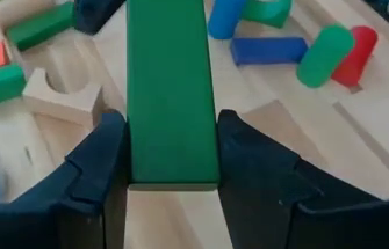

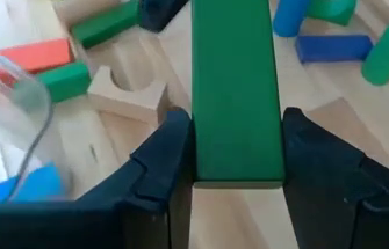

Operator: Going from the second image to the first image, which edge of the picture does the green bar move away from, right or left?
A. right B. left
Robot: A
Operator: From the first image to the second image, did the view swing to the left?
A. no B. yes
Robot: B
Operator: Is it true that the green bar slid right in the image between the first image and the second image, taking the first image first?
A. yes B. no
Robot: A
